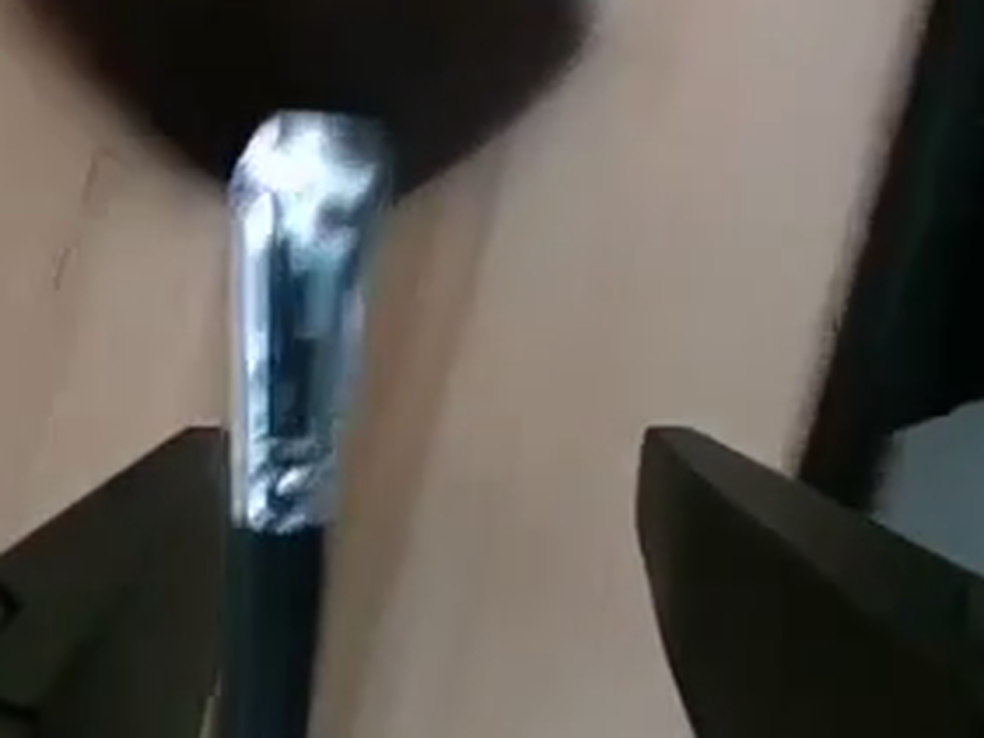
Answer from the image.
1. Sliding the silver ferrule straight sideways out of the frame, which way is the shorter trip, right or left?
Left
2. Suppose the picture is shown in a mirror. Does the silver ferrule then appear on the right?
Yes
